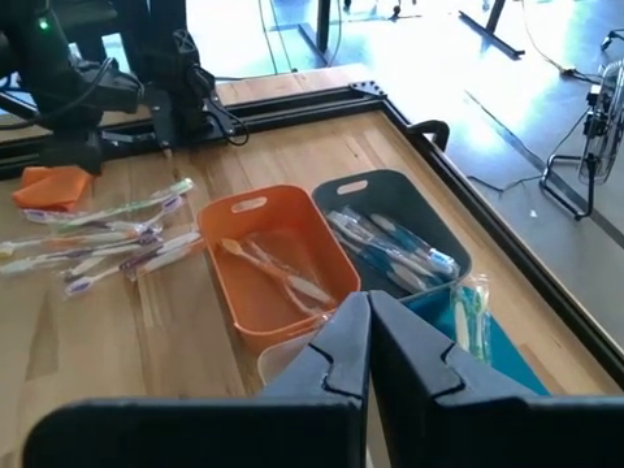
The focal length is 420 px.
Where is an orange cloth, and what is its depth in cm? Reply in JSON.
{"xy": [55, 186], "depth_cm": 61.3}
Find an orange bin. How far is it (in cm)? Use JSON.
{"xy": [274, 213], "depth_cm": 58.5}
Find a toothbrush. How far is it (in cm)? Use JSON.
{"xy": [291, 280], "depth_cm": 52.1}
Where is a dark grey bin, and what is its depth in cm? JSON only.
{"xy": [390, 196], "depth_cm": 62.0}
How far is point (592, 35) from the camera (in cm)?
325.7
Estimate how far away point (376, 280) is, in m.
0.565
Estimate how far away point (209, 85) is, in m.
0.669
